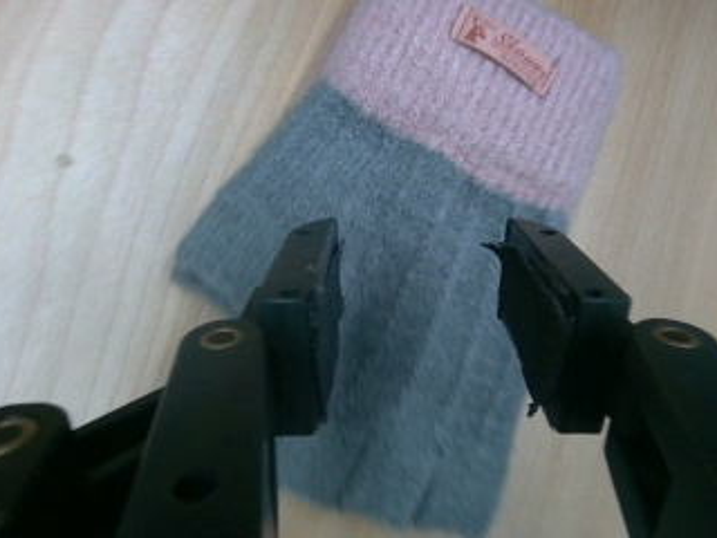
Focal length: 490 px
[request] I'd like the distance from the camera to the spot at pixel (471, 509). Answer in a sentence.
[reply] The z-distance from the camera to the spot at pixel (471, 509) is 14.6 cm.
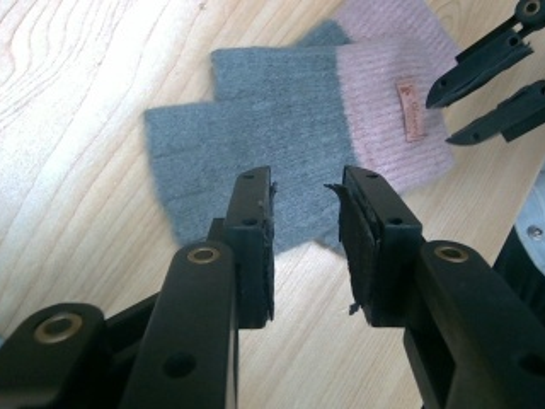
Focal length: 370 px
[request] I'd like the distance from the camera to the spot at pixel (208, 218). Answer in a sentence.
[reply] The z-distance from the camera to the spot at pixel (208, 218) is 18.3 cm.
